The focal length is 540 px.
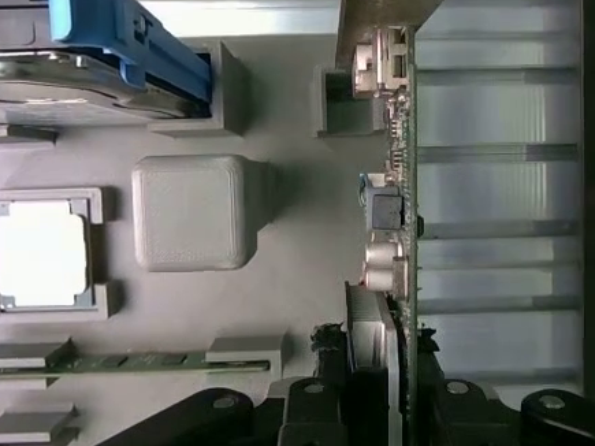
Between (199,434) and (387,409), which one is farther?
(387,409)

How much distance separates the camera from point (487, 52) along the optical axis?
0.261 m

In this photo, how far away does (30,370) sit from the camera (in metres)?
0.269

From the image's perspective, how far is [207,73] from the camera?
22.8cm

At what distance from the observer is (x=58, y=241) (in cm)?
26.7

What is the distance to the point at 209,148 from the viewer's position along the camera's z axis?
10.76 inches

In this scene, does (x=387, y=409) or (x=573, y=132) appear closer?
(x=387, y=409)

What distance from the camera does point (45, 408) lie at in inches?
11.46

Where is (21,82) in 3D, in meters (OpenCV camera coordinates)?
(-0.068, -0.035, 0.136)

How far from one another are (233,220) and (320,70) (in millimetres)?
114

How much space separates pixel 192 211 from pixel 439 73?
0.586ft

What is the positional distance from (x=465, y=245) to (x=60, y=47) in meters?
0.212

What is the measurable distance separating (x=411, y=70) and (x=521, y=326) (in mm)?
199

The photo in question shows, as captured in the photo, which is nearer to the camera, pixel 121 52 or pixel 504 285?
pixel 121 52

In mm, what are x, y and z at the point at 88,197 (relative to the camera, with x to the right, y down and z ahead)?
(-101, -13, 269)

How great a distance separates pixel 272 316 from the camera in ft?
0.921

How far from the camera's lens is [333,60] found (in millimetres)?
265
